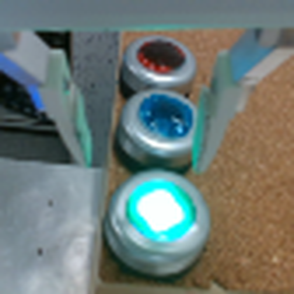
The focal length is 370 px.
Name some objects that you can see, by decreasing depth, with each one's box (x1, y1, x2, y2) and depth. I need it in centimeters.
silver round push light: [122, 35, 196, 94]; 32.7 cm
silver round push light: [116, 91, 196, 168]; 27.6 cm
silver round push light: [105, 172, 210, 276]; 22.7 cm

